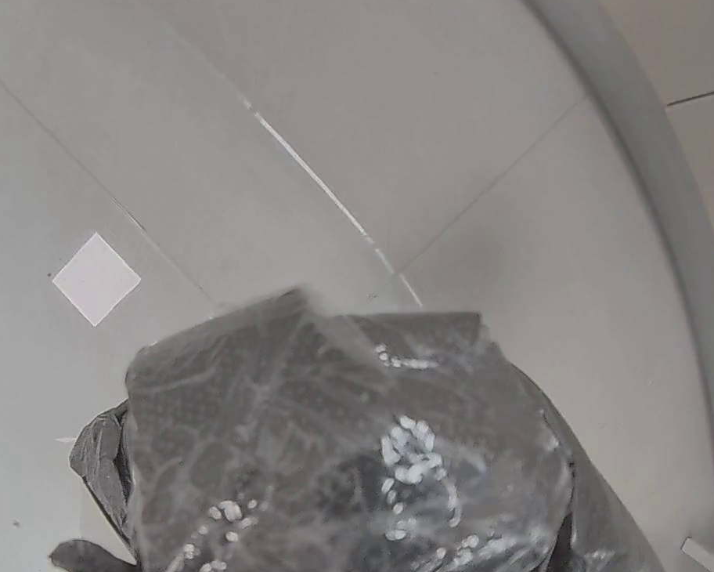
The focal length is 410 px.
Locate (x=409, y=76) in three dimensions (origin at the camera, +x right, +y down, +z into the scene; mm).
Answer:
(55, -194, 373)

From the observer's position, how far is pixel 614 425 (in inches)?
18.87

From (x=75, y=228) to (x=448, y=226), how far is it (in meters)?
0.331

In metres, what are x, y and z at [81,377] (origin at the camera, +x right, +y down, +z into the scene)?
(-0.238, 0.074, 0.292)

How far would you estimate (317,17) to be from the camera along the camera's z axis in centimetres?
34.6

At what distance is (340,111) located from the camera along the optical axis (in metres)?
0.355

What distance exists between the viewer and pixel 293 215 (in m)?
0.345

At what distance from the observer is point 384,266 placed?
372 mm

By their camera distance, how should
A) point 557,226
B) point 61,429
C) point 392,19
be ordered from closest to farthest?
point 61,429 < point 392,19 < point 557,226

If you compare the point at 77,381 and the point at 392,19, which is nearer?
the point at 77,381

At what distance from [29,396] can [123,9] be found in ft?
1.202

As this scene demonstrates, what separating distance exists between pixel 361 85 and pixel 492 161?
142mm

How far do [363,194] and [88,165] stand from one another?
9.33 inches

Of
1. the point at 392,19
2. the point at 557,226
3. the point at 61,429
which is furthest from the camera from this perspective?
the point at 557,226

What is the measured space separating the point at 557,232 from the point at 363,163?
218mm

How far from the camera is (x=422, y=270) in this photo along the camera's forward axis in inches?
15.08

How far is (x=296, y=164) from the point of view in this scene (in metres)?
0.345

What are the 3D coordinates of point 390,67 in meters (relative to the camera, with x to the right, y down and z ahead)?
(0.037, -0.200, 0.367)

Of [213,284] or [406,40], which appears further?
[406,40]

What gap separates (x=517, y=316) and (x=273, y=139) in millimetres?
289

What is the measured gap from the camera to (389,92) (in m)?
0.368

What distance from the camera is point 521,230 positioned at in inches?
16.28

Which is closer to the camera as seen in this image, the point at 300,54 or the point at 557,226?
the point at 300,54
